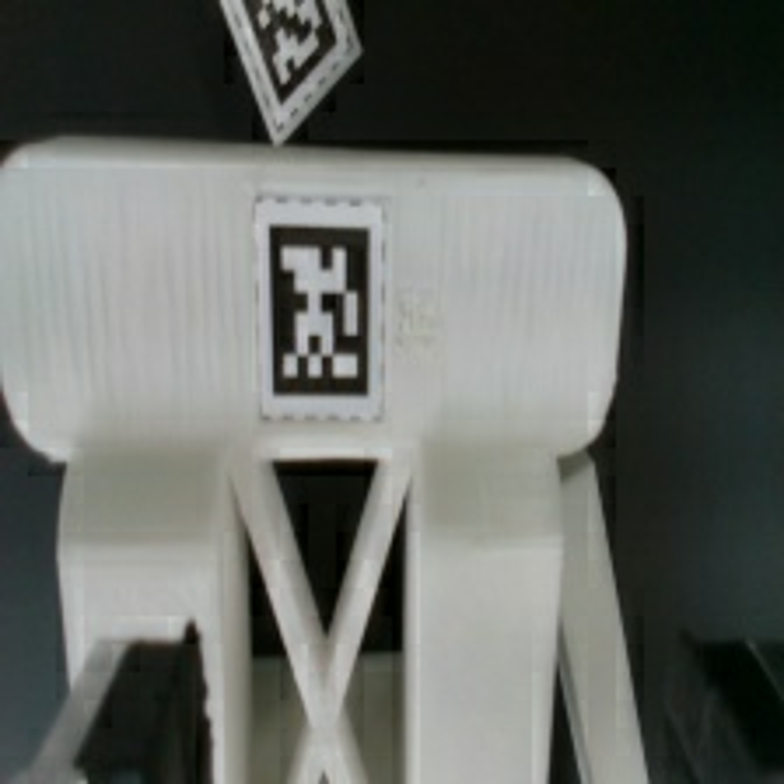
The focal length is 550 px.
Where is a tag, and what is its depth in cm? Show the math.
Position in the image: (292, 54)
Opposite edges: (247, 73), (355, 33)
Size in the image = sqrt((355 - 247)^2 + (73 - 33)^2) = 115 px
Real size: about 3.2 cm
Depth = focal length * real size / size in the image = 550 * 3.2 / 115 = 15.3 cm
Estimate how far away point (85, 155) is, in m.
0.106
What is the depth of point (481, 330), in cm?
11.8
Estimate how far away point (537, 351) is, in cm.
12.0
